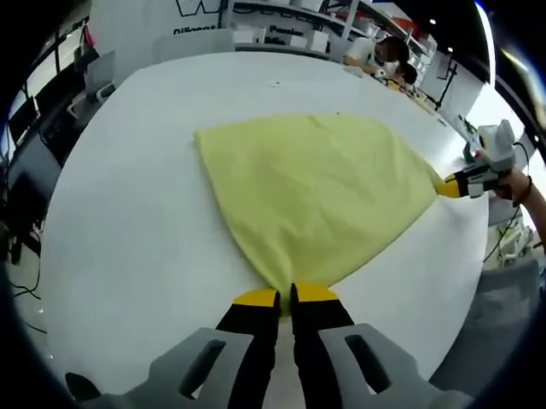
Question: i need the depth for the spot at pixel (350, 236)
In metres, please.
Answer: 0.143

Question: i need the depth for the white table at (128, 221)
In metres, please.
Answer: 0.127

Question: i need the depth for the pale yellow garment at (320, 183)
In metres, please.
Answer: 0.170

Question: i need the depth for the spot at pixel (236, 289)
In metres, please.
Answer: 0.118

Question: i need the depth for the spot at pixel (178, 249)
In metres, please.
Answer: 0.126

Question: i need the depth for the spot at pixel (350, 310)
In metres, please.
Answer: 0.117

